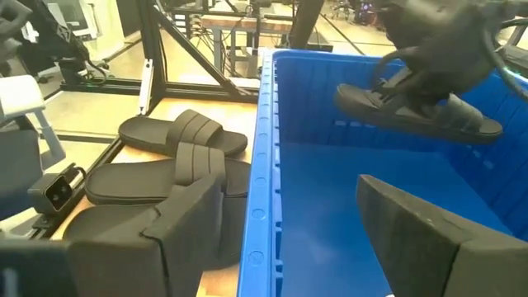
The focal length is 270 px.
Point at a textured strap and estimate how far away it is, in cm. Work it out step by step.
Location: (200, 160)
Endpoints: (175, 163), (225, 168)
Apparent span = sqrt((225 - 175)^2 + (168 - 163)^2) = 50 px
Physical span ≈ 7.8 cm
Distance = focal length * physical span / apparent span = 270 * 7.8 / 50 = 42.1 cm
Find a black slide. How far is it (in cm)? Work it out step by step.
Location: (154, 135)
Endpoints: (119, 134), (234, 132)
Apparent span = sqrt((234 - 119)^2 + (134 - 132)^2) = 115 px
Physical span ≈ 24.3 cm
Distance = focal length * physical span / apparent span = 270 * 24.3 / 115 = 57.1 cm
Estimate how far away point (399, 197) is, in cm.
8.4
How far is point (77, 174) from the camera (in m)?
0.45
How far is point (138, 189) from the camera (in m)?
0.42
